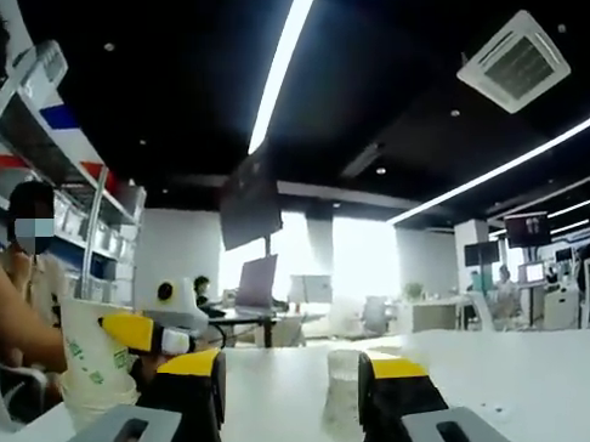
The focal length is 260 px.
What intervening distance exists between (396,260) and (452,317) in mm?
2160

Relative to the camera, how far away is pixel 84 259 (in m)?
1.672

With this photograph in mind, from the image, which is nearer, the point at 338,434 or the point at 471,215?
the point at 338,434

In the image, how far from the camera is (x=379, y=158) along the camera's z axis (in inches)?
145.19

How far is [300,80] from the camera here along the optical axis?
7.582ft

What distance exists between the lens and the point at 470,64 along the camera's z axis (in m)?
1.413

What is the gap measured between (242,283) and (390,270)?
494.9 cm

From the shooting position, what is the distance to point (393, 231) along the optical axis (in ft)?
19.198

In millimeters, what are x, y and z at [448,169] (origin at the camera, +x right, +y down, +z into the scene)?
(2552, -894, 3700)

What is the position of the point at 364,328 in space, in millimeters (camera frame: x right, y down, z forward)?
(996, 1503, 3325)

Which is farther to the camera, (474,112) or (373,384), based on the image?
(474,112)

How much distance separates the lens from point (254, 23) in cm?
157.1

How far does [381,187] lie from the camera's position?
4617mm

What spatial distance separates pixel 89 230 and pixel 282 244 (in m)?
3.702

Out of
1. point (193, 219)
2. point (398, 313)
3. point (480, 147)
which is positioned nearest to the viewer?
point (480, 147)

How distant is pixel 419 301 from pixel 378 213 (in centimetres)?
244.0

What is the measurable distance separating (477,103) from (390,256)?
4059 mm

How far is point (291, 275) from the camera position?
4684 mm

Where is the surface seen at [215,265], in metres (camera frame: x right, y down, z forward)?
(-1.488, 0.820, 4.625)

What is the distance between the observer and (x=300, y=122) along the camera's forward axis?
2983 millimetres

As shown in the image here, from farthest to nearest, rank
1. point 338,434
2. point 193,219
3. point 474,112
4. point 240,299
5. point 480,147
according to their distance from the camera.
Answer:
point 193,219, point 480,147, point 474,112, point 240,299, point 338,434

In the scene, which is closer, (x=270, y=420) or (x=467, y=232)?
(x=270, y=420)

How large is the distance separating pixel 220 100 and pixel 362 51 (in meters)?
1.508
